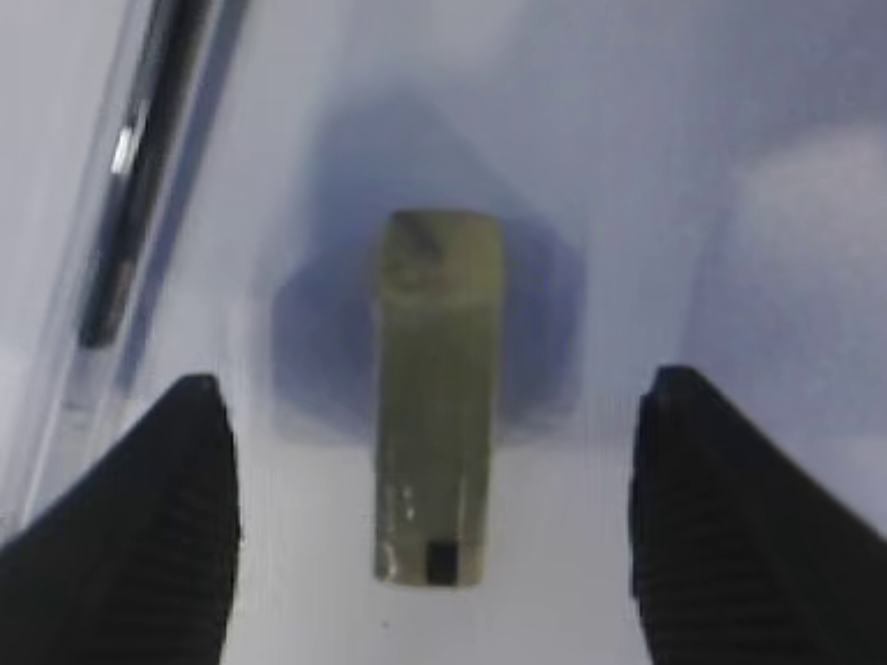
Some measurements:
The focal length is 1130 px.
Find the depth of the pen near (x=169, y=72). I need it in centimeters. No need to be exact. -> 12 centimeters
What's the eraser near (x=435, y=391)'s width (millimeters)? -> 11 millimeters
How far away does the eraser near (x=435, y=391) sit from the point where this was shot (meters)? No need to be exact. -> 0.11 meters
